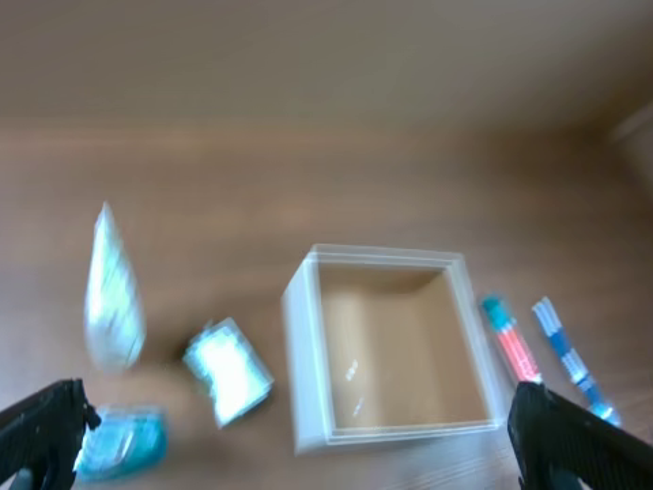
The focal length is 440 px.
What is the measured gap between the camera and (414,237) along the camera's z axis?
0.661 meters

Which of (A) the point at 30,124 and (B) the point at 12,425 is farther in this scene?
(A) the point at 30,124

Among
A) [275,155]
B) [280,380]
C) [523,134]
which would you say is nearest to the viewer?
[280,380]

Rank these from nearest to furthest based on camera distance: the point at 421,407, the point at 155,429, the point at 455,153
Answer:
the point at 155,429, the point at 421,407, the point at 455,153

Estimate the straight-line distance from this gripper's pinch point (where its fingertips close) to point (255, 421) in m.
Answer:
0.410

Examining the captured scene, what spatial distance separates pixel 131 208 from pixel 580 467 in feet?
1.816

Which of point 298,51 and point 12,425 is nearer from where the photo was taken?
point 12,425

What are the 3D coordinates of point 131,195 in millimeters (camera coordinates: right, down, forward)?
(-250, -63, 550)

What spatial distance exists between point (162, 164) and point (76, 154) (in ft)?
0.354

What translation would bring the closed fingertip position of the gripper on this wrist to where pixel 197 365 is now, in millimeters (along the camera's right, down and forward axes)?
(-127, 91, 354)

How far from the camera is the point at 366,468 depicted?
48.2 centimetres

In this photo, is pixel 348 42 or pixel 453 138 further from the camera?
pixel 453 138

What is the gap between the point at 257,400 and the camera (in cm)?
45.2

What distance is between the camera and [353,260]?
0.488 metres

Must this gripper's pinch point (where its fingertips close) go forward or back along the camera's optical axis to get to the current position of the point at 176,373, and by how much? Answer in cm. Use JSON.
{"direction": "forward", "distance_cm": 37.0}

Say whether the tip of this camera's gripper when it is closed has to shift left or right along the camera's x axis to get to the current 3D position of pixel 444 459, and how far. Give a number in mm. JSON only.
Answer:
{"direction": "right", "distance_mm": 142}

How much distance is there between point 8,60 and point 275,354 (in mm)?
438

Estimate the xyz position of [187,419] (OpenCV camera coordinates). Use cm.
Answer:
(-14.5, 18.1, 44.7)

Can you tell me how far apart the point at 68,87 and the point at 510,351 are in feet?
2.150

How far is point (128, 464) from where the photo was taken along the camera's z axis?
30.5 centimetres

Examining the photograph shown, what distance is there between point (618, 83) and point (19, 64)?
0.937 m

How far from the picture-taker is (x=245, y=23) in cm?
50.0

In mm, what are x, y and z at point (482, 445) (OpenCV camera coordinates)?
(186, 241, 538)

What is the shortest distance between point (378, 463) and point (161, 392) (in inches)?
9.81

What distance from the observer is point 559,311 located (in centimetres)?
68.1

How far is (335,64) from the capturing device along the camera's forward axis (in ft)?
1.951

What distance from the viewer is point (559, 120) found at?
0.888 m
